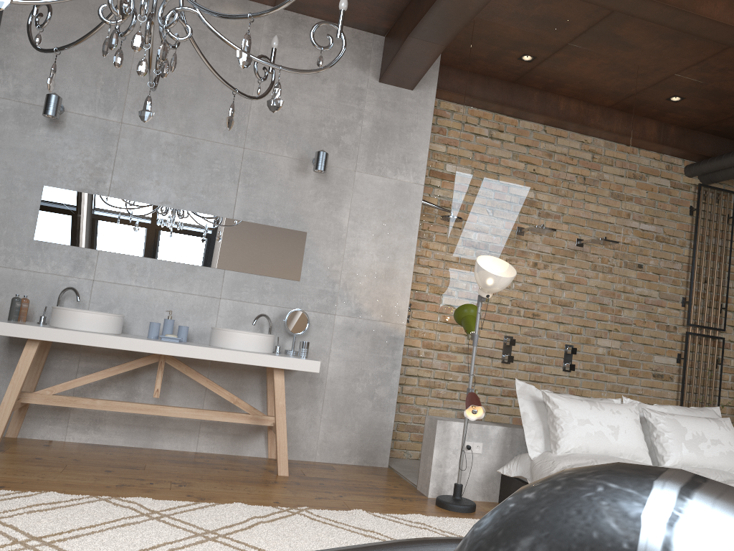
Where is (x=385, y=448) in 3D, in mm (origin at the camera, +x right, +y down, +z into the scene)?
(146, 1333, 4894)

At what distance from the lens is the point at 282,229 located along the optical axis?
477cm

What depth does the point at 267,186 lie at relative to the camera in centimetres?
477

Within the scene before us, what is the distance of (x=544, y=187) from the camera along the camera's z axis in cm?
469

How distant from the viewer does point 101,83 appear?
449 cm

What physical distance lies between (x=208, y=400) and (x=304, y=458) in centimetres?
83

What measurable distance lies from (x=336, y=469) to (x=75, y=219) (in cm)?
253

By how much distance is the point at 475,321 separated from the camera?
4.19m

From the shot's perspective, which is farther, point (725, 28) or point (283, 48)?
point (283, 48)

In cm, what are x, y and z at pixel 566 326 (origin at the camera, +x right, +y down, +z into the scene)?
(147, 37, 467)

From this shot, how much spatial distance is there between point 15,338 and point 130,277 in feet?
2.71

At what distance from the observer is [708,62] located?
4.82 metres

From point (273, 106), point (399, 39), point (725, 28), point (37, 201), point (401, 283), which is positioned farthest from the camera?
point (401, 283)

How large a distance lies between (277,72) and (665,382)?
12.5 ft

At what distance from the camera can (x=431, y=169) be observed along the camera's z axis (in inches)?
221

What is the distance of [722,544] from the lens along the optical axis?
1.10 ft

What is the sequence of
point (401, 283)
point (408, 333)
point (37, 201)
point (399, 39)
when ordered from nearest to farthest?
point (37, 201)
point (399, 39)
point (401, 283)
point (408, 333)

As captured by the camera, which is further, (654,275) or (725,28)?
(654,275)

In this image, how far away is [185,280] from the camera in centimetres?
456

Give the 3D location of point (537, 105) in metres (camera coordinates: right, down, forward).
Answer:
(1.26, -1.26, 4.71)

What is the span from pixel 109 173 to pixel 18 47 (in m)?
1.03

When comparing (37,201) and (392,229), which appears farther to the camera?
(392,229)

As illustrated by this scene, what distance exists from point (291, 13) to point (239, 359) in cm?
270
